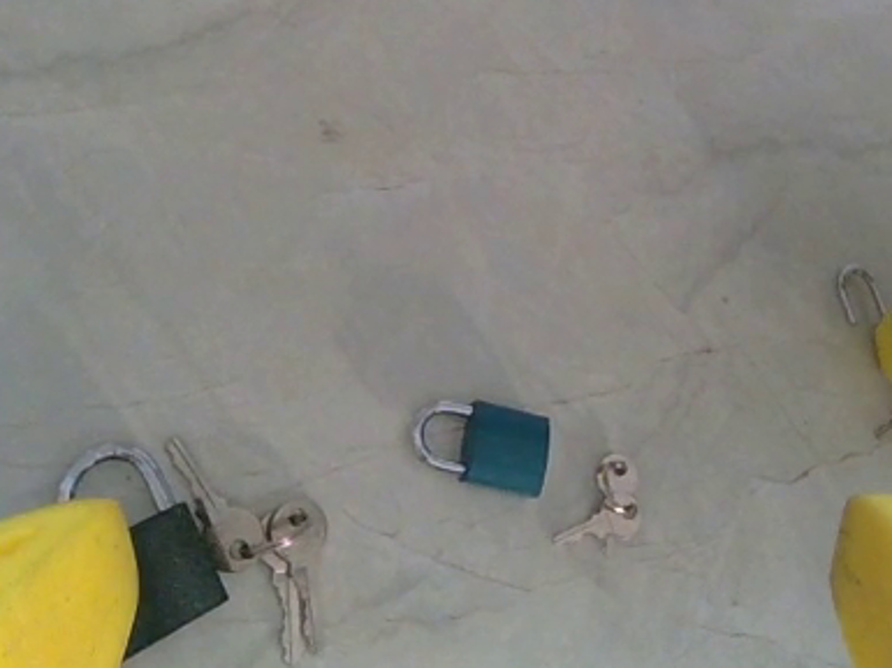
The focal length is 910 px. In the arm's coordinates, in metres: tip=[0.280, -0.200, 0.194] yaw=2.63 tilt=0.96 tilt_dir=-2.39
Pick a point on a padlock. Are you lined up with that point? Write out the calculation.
Padlock: pixel (506, 444)
Where the gripper would land if lowered straight down: (227, 603)
Gap right in the image ≈ 0.076 m
Gap up in the image ≈ 0.044 m
Image right, in the arm's axes = (cos(yaw), sin(yaw)) = (cos(2.63), sin(2.63)) = (-0.872, 0.490)
Image up, in the arm's axes = (-sin(yaw), cos(yaw)) = (-0.490, -0.872)
Move = gap right * image right + gap up * image up = 0.076 * (-0.872, 0.490) + 0.044 * (-0.490, -0.872) = (-0.088, -0.001) m
New position = tip + move = (0.280, -0.200) + (-0.088, -0.001) = (0.192, -0.201) m
Length of the move = sqrt((-0.088)^2 + (-0.001)^2) = 0.088 m
Lined up (within 0.02 m)? 0.088 >= 0.02, so no
